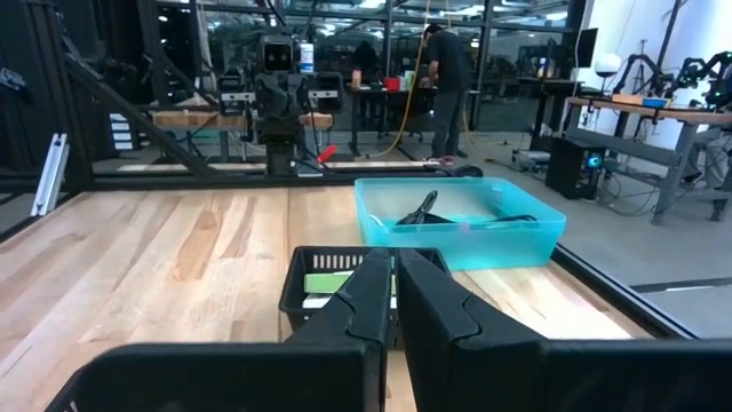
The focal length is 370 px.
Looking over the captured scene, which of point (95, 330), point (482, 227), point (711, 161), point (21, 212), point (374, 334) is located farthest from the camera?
point (711, 161)

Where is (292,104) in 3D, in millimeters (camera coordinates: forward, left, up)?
(555, 107, 148)

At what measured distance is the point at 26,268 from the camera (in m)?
0.437

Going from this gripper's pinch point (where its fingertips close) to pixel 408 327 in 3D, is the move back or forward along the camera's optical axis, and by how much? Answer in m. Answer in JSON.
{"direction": "back", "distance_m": 0.020}

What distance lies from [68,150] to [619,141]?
3.446m

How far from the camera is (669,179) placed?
8.599 ft

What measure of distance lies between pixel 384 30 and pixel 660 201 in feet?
10.353

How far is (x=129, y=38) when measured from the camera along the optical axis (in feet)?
9.456

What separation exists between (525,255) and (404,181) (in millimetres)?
217

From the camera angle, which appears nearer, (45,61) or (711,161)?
(45,61)

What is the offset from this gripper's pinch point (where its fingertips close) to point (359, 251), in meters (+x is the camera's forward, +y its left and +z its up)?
(0.290, 0.016, -0.030)

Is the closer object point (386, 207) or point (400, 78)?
point (386, 207)

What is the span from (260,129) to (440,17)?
4.474 meters

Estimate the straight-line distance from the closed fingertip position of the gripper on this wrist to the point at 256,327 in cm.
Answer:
28.9

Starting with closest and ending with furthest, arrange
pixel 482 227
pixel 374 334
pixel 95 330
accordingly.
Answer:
pixel 374 334 < pixel 95 330 < pixel 482 227

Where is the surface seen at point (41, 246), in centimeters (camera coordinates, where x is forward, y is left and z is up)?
(48.6, 42.2, -5.4)

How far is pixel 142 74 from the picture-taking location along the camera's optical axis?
76.85 inches

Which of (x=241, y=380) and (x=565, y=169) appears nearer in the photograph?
(x=241, y=380)

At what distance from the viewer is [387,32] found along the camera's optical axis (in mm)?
4242

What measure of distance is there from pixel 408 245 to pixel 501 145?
15.139 feet

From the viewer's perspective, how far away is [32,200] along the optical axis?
0.635 m

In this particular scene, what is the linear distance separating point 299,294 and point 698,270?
2541 millimetres

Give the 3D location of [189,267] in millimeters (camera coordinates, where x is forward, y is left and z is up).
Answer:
(454, 213, -75)

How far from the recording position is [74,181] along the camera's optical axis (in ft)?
2.188

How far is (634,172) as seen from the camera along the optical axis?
10.162 ft

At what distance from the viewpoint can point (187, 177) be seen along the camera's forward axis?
28.70 inches

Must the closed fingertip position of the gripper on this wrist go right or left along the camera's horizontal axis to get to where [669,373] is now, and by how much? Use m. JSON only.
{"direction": "right", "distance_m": 0.018}
